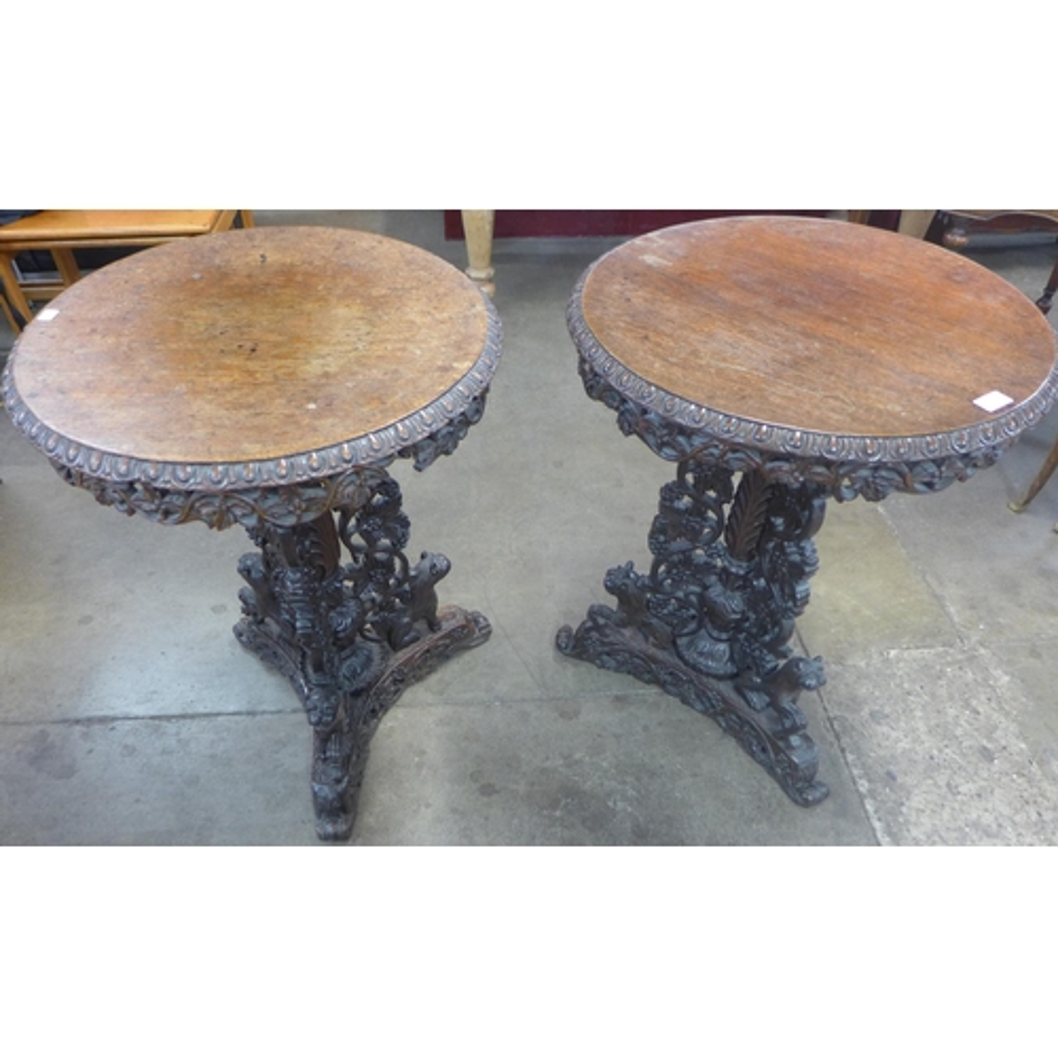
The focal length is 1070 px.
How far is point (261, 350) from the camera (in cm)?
122.4
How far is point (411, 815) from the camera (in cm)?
151.1
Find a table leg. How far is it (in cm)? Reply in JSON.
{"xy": [350, 633], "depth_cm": 154.1}
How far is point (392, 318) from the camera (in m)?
1.279
